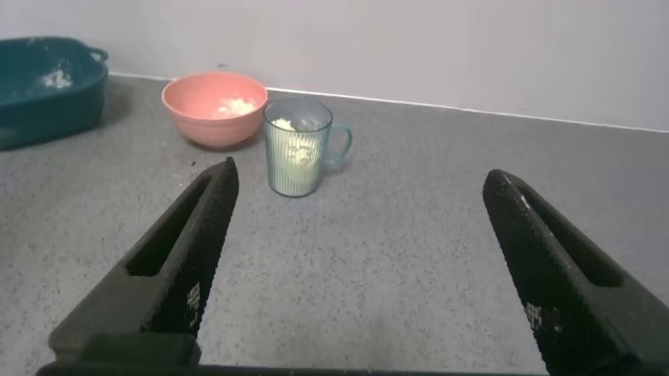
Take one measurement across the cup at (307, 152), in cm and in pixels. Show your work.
Real size ≈ 12.4 cm
Edges: (307, 99), (307, 194)
Apparent size = 194 - 99 = 95 px
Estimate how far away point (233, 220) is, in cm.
41.5
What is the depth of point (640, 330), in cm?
6.5
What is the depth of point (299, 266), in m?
0.378
